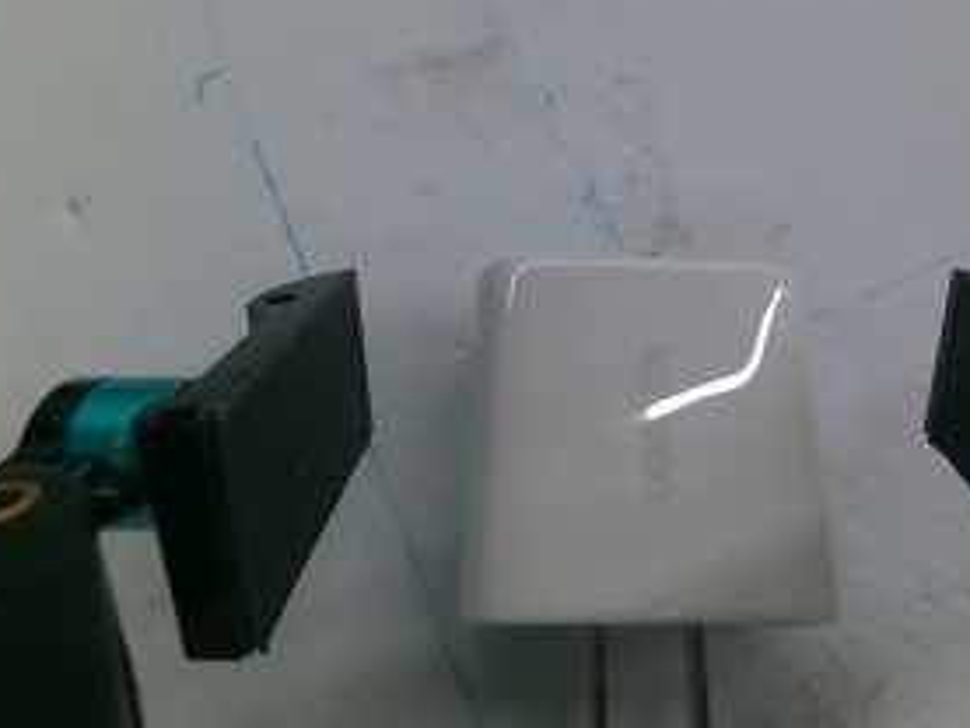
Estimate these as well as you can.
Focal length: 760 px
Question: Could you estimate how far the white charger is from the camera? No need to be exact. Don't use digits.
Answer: Four inches.

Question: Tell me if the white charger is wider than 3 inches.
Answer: No.

